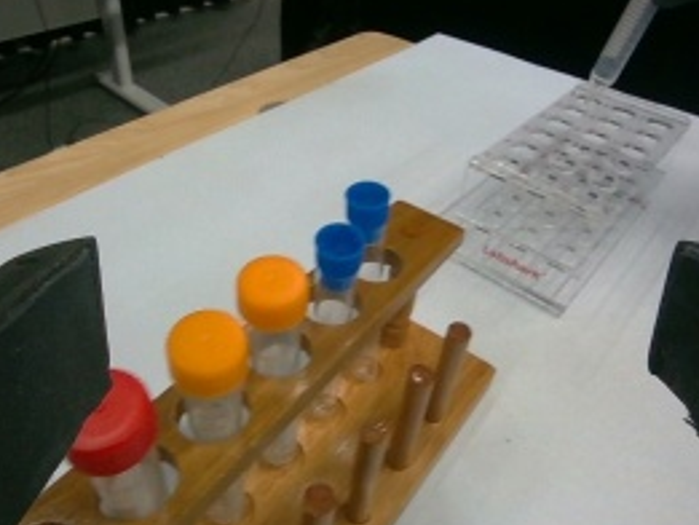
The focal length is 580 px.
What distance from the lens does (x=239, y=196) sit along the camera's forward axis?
410 mm

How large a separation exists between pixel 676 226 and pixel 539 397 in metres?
0.205

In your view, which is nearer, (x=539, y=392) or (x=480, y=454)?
(x=480, y=454)

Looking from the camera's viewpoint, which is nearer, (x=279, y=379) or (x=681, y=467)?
(x=279, y=379)

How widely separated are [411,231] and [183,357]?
0.136 m

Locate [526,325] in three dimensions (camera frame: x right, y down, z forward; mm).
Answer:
(100, 36, 337)

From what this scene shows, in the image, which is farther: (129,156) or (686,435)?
(129,156)

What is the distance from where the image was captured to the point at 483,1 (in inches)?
43.32

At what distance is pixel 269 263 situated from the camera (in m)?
0.169

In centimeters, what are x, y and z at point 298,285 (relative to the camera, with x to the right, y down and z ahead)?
(-1.5, 0.6, 16.5)

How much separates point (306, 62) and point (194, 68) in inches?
61.52

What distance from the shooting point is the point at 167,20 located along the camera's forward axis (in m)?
2.380

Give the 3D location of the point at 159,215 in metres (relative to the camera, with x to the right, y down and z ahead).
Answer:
(-0.129, -0.032, 0.387)

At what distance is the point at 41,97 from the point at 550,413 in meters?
1.945

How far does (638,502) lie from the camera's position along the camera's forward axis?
0.857 feet

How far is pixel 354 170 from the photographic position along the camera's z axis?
1.470 feet

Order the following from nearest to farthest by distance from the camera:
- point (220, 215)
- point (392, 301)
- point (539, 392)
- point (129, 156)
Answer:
1. point (392, 301)
2. point (539, 392)
3. point (220, 215)
4. point (129, 156)

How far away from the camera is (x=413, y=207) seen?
267 millimetres

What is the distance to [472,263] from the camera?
36.8 centimetres

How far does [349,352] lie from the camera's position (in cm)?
20.5

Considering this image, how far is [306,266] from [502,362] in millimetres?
127

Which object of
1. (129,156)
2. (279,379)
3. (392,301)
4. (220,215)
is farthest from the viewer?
(129,156)

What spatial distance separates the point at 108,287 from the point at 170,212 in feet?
0.254
